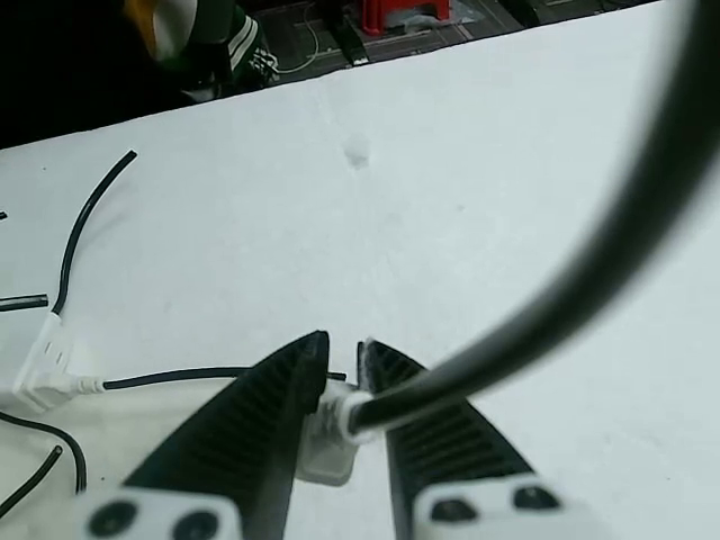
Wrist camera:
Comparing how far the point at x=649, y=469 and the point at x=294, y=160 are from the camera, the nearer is the point at x=649, y=469.
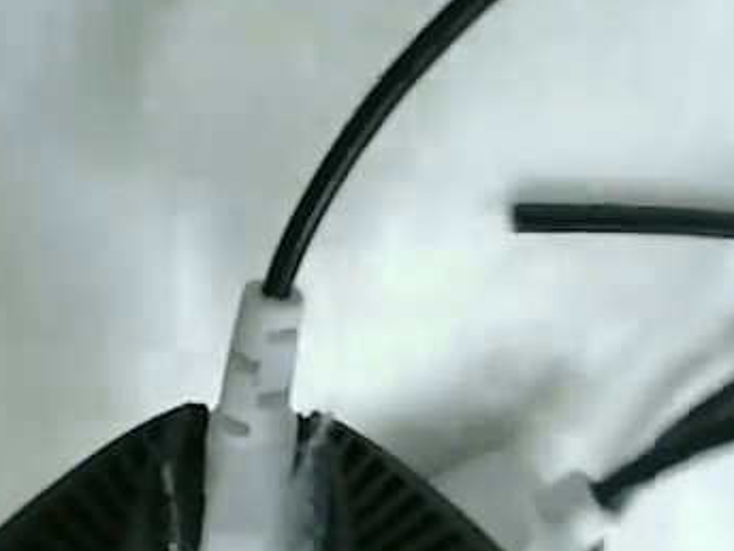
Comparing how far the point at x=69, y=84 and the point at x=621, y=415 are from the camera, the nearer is the point at x=69, y=84.
